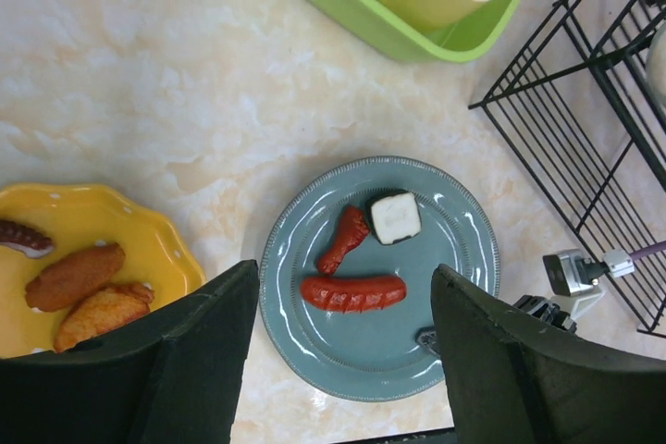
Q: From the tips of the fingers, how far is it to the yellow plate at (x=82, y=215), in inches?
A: 9.4 inches
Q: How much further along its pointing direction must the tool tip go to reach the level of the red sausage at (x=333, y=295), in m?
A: 0.089 metres
